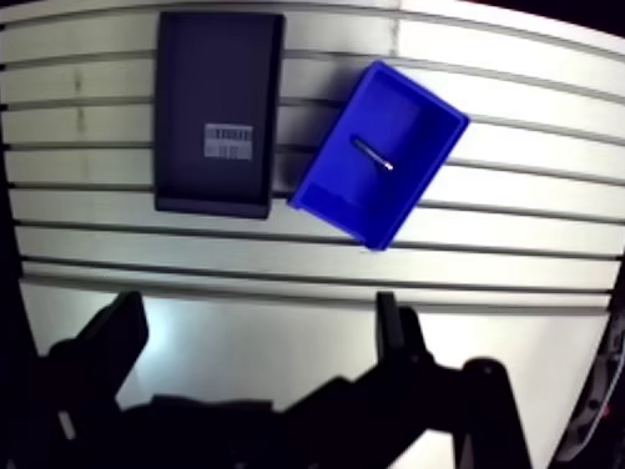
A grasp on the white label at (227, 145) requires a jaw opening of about 3.5 centimetres.
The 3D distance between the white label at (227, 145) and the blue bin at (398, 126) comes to 17.9 centimetres.
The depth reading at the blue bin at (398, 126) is 48.4 centimetres.
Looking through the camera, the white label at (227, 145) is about 48.1 centimetres away.
